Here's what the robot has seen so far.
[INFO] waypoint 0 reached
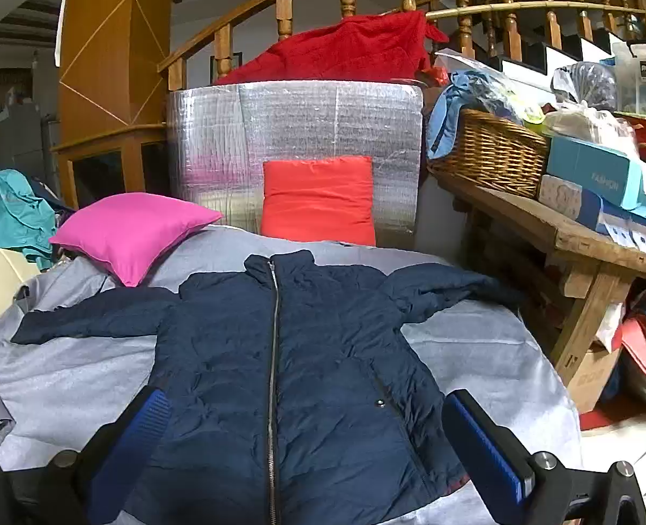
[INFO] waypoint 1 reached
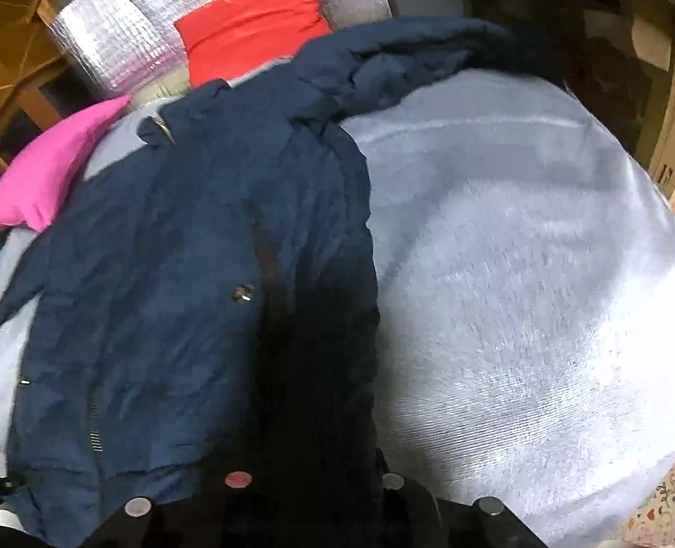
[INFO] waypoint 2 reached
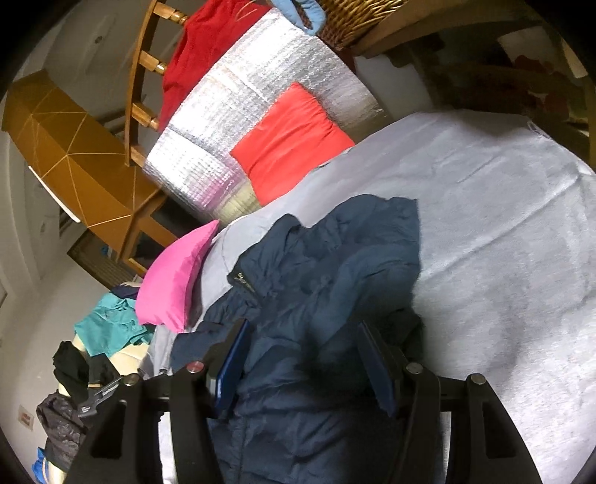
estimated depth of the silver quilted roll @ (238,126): 772 mm
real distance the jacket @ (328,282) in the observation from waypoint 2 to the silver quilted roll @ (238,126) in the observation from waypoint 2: 835 mm
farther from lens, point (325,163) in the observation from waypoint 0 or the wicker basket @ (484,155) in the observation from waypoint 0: point (325,163) in the observation from waypoint 0
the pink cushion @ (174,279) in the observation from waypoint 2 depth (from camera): 575 mm
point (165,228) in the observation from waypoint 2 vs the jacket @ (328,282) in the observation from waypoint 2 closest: the jacket @ (328,282) in the observation from waypoint 2
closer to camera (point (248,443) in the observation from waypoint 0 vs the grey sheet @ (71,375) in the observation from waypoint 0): point (248,443) in the observation from waypoint 0
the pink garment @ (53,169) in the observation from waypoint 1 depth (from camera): 498 mm
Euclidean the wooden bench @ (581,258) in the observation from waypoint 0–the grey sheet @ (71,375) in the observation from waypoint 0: 989 mm
